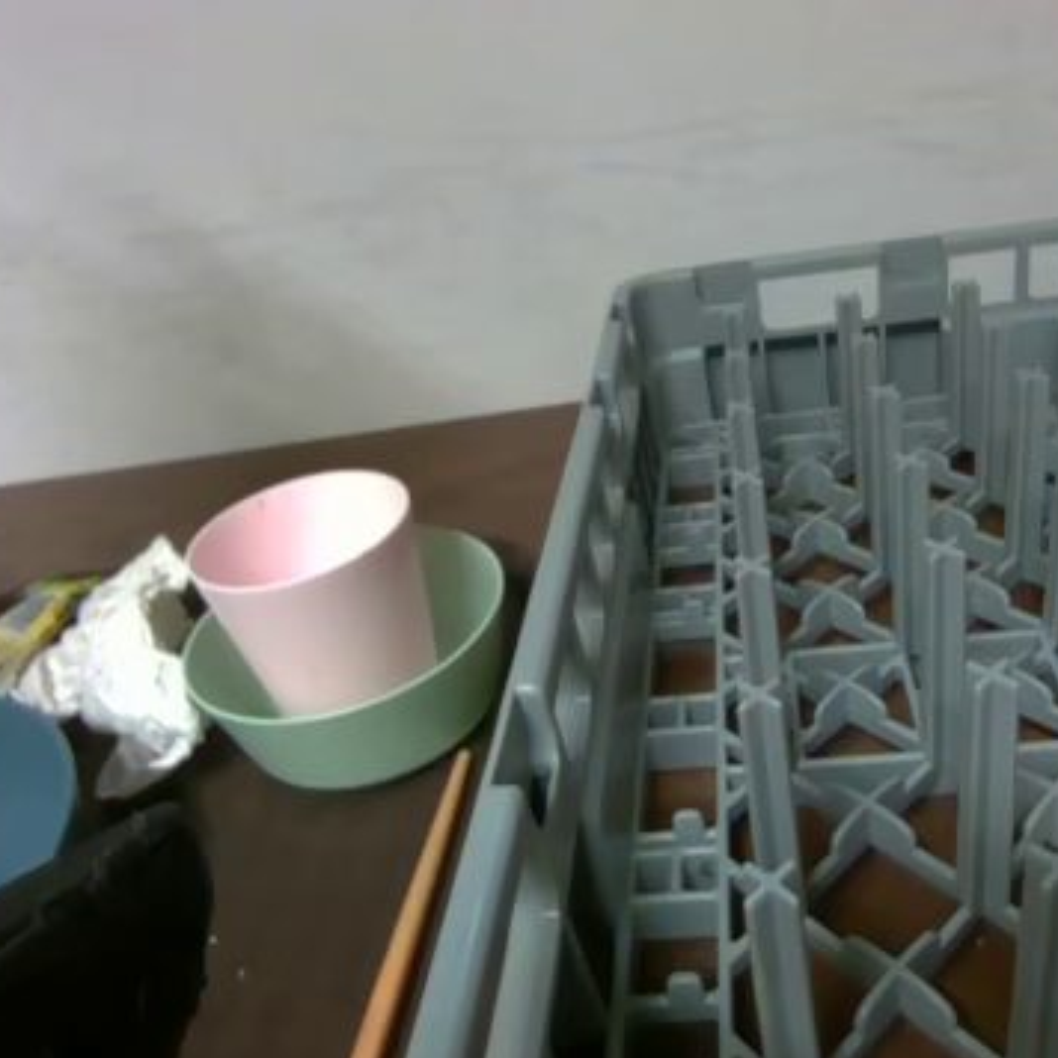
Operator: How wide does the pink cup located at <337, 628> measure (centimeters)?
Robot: 6.5cm
